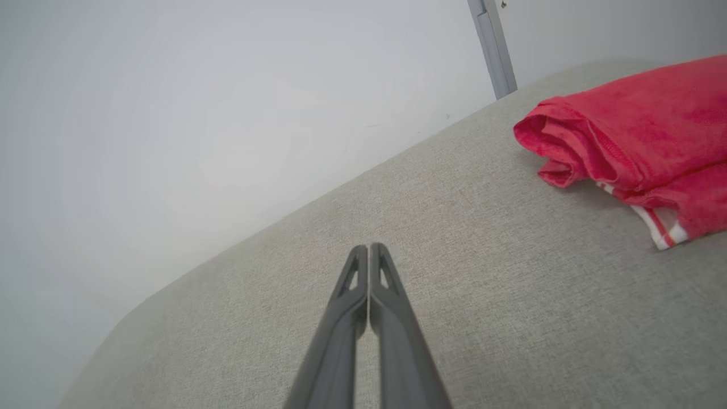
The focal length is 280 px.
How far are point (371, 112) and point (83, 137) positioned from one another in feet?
1.748

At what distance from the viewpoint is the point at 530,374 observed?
147 mm

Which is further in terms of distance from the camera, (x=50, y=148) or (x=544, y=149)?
(x=50, y=148)

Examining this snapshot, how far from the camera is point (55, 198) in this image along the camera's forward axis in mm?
510

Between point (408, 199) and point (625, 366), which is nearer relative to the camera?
point (625, 366)

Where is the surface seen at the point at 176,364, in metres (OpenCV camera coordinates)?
(-0.225, 0.194, 0.329)

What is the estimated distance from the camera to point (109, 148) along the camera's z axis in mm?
494

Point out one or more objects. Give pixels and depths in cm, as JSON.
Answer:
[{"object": "garment", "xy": [636, 130], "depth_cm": 17.8}]

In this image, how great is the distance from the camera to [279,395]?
0.220 meters

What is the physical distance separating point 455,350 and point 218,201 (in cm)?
54.9

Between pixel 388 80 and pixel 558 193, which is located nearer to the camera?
pixel 558 193

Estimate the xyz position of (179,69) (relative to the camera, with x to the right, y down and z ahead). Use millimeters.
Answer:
(-317, -235, 471)

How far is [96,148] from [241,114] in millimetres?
266

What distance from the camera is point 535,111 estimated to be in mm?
217

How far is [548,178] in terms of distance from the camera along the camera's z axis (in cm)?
22.3

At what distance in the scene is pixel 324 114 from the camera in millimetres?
560

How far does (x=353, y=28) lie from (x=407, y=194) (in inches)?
14.28

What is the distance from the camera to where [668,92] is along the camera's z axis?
18.4cm
